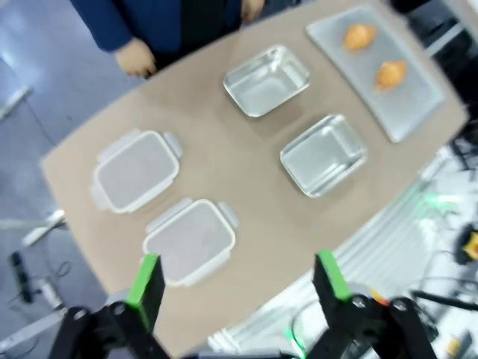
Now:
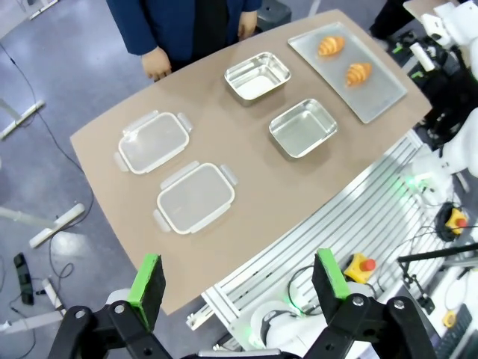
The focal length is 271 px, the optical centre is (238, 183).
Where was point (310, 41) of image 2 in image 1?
[334, 30]
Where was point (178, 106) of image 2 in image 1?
[166, 120]
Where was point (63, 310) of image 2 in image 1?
[63, 310]
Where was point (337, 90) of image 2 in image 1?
[364, 97]
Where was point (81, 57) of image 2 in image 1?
[69, 34]
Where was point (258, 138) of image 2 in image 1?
[265, 165]
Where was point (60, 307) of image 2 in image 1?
[60, 306]
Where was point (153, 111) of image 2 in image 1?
[133, 130]
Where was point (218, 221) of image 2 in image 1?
[216, 271]
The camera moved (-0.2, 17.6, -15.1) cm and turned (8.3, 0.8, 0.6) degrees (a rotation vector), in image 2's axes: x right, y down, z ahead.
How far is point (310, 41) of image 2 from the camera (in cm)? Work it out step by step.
In image 1: (334, 30)
Lens distortion: too large to triangulate
Depth by eye ≈ 89.9 cm
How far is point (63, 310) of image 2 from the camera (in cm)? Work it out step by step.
In image 1: (63, 310)
Lens distortion: too large to triangulate
Depth by eye ≈ 128.9 cm
